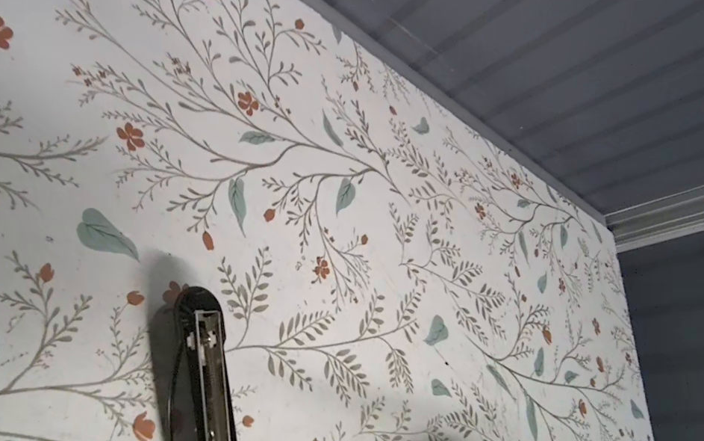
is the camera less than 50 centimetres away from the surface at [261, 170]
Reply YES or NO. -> YES
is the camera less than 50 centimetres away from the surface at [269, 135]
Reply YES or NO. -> YES
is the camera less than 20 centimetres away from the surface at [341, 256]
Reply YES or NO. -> NO
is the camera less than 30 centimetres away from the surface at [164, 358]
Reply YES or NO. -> YES
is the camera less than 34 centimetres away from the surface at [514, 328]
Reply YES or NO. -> NO
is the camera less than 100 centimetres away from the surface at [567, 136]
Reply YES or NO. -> YES
